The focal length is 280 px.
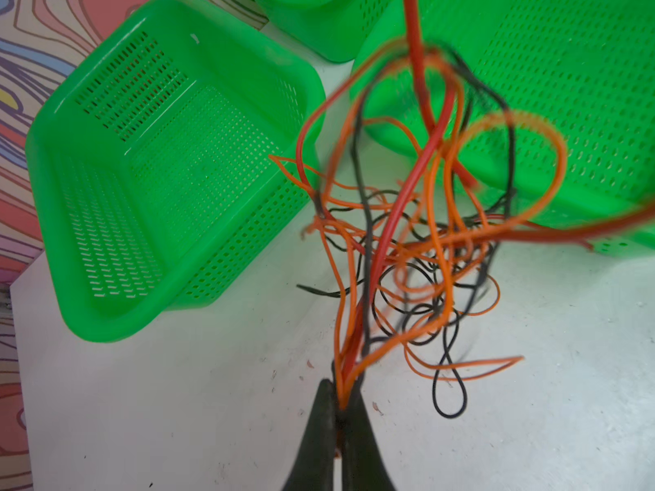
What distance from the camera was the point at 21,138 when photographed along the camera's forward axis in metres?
0.38

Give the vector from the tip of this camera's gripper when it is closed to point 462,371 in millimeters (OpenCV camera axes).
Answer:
(97, 37, 106)

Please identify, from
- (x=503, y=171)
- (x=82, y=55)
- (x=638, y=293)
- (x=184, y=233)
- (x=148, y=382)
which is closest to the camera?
(x=503, y=171)

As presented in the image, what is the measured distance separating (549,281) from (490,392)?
3.46 inches

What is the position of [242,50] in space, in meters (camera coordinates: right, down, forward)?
(-0.086, -0.184, 0.276)

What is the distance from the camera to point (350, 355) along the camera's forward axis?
89mm

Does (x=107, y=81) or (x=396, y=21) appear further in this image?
(x=107, y=81)

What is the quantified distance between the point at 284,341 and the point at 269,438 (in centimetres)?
7.2

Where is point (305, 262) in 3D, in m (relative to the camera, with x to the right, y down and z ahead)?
(-0.022, 0.015, 0.274)

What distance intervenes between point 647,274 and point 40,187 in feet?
1.76

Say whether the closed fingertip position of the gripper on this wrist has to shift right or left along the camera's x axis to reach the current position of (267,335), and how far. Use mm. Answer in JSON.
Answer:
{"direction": "left", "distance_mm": 58}

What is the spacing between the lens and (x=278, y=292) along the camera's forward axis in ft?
0.90

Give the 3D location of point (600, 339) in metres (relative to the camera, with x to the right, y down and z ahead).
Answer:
(0.183, 0.059, 0.179)

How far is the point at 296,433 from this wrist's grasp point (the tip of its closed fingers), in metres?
0.16

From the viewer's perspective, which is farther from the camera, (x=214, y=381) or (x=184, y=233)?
(x=184, y=233)

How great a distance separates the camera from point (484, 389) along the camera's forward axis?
0.632ft

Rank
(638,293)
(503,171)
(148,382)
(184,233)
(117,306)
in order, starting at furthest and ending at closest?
(184,233) > (148,382) > (117,306) > (638,293) > (503,171)

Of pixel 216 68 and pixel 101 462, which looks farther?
pixel 216 68

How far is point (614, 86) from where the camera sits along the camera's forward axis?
22.1 centimetres

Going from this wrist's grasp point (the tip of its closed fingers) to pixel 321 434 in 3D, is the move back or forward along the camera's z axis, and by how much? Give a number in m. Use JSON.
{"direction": "back", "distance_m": 0.026}

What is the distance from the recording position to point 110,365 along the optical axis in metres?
0.32

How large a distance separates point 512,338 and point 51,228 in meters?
0.41

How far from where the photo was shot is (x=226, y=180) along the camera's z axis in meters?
0.34

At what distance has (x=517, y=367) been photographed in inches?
7.48

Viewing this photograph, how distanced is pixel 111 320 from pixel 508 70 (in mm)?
396

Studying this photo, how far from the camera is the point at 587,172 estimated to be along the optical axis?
0.21 metres

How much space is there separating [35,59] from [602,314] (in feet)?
2.06
